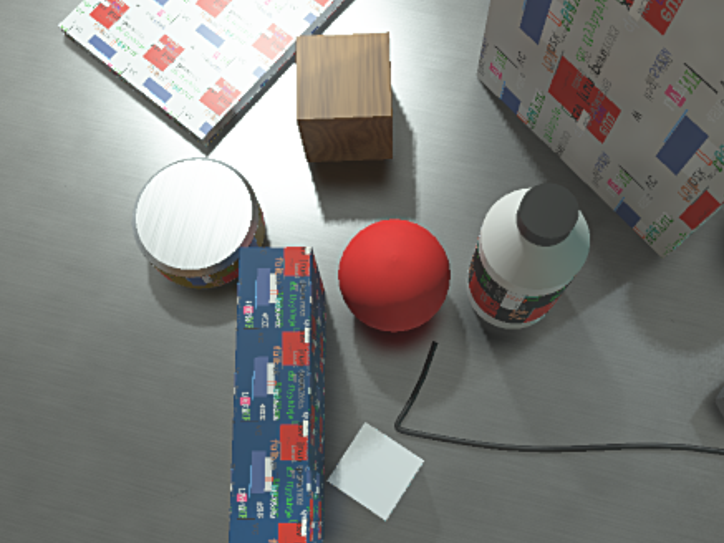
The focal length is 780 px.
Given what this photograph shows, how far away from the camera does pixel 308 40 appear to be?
20.58 inches

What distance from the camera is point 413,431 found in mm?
500

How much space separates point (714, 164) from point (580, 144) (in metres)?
0.112

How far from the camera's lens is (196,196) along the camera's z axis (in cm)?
52.2

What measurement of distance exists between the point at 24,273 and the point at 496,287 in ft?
1.075

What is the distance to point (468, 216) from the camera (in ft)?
1.795

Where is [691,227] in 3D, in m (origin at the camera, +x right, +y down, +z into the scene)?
(0.199, -0.026, 0.479)

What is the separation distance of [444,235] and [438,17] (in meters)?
0.172

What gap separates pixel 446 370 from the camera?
515 millimetres

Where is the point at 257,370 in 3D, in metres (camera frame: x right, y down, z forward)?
(-0.057, 0.054, 0.423)

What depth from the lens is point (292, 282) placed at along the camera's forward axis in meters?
0.438

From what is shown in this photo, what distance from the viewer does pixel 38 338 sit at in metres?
0.532

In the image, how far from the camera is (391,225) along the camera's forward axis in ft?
1.577
